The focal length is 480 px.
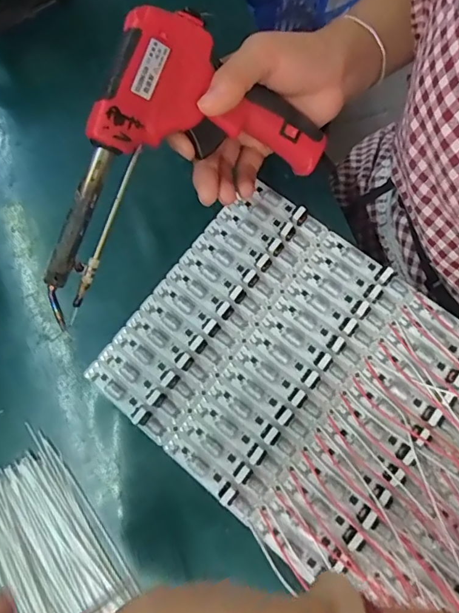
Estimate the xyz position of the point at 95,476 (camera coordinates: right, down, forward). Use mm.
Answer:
(-90, 111, 344)

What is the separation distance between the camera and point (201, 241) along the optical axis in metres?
0.365

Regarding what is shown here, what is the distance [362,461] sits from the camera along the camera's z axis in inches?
13.08

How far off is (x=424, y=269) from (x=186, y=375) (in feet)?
0.718

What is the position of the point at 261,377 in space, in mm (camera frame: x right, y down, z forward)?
(22, 47, 345)

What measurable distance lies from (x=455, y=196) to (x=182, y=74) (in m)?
0.169

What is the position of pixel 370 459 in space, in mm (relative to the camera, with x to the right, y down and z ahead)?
(92, 97, 332)

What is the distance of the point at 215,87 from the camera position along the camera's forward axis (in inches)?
10.43

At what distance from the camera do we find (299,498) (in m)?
0.332

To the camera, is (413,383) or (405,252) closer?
(413,383)

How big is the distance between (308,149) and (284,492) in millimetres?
226

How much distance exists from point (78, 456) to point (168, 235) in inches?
6.59

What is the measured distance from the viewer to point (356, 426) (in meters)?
0.336

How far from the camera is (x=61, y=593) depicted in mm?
327

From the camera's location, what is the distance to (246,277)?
0.348m

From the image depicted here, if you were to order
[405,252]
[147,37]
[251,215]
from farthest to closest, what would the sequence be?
[405,252] > [251,215] > [147,37]

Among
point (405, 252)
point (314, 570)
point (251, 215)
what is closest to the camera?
point (314, 570)

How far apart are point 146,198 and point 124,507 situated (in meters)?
0.221

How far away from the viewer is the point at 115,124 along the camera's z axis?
0.259m

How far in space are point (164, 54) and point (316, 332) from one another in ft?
0.685

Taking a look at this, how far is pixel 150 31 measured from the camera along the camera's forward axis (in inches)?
9.83

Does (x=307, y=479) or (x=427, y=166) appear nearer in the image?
(x=427, y=166)

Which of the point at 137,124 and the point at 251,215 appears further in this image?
the point at 251,215
